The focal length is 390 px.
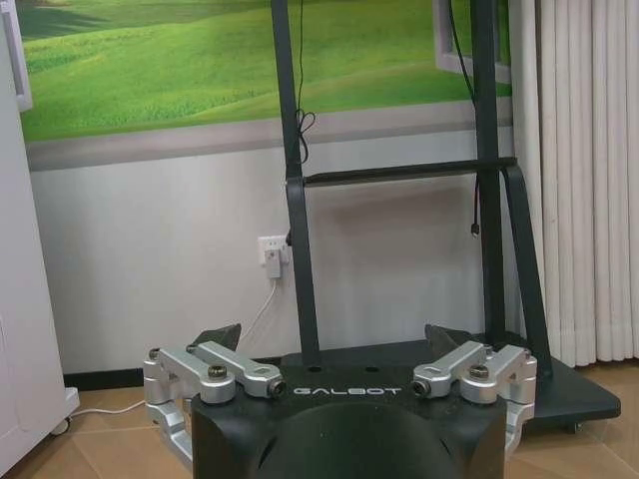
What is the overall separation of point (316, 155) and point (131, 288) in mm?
691

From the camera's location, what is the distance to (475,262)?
1.185m

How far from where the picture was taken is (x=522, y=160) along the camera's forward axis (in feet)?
3.397

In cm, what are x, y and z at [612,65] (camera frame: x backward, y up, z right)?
(-97.6, 44.8, 74.9)

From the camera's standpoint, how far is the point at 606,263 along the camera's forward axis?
1030mm

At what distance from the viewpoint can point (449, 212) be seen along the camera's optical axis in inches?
45.91

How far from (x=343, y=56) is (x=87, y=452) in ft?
3.977

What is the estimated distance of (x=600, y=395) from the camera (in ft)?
2.630

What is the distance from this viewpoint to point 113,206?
1.158 m

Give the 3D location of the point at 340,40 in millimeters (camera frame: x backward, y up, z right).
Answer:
(-1107, 578, 75)

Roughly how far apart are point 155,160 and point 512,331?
117.7 cm

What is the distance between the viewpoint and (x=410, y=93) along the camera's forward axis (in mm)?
1126

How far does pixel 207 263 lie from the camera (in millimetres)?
1180

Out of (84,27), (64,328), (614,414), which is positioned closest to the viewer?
(614,414)

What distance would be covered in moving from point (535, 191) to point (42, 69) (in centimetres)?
141.0

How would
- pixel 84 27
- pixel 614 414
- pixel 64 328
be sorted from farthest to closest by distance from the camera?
1. pixel 64 328
2. pixel 84 27
3. pixel 614 414

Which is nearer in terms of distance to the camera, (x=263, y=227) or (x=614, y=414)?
(x=614, y=414)

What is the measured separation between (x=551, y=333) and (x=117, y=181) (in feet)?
4.250

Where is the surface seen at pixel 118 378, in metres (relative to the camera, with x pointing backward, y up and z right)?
(-1.212, -0.424, -0.612)

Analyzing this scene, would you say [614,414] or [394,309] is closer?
[614,414]

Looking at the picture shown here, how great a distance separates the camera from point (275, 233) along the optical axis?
3.839 feet

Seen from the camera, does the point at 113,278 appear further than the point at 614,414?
Yes

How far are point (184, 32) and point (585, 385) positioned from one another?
4.414ft
